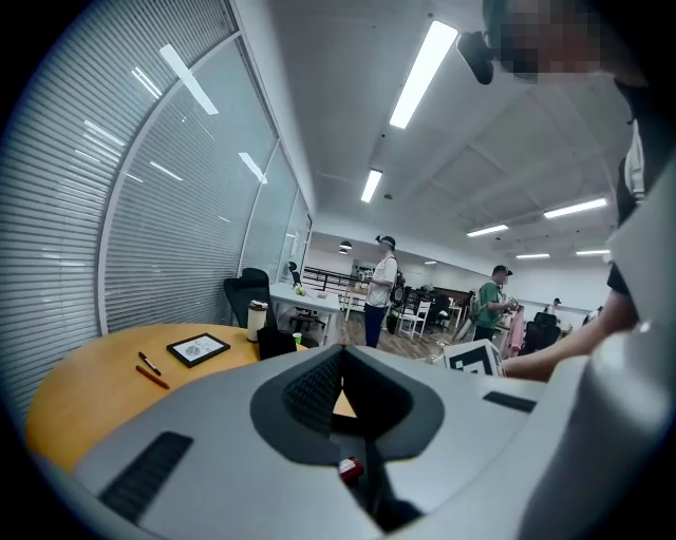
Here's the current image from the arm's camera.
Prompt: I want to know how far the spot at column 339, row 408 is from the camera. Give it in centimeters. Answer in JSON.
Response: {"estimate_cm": 41.8}

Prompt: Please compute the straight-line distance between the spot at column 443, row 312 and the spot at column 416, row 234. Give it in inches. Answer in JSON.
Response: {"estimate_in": 94.0}

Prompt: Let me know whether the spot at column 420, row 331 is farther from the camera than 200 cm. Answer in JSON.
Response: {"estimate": true}

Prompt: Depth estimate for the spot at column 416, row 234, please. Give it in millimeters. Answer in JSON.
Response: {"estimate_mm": 4443}

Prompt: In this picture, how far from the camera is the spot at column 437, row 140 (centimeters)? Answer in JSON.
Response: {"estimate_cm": 204.3}

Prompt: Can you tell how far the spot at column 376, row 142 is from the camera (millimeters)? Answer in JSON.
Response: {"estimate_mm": 2478}

